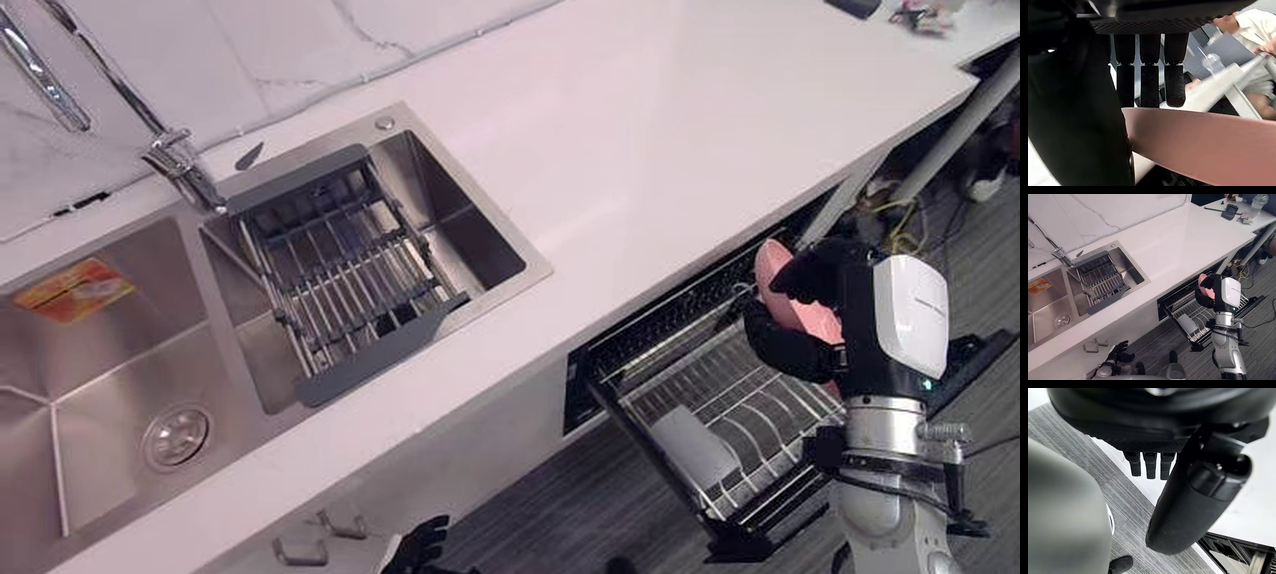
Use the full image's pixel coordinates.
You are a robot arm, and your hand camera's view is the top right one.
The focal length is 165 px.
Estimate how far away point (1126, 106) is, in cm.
13.2
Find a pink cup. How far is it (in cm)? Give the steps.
Location: (1223, 140)
Endpoints: (1212, 184), (1222, 114)
Span in pixels = sqrt((1222 - 1212)^2 + (184 - 114)^2) = 71 px
True span: about 2.8 cm
Distance from the camera = focal length * true span / span in pixels = 165 * 2.8 / 71 = 6.5 cm
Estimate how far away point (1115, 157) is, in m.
0.070
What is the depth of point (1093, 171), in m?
0.066
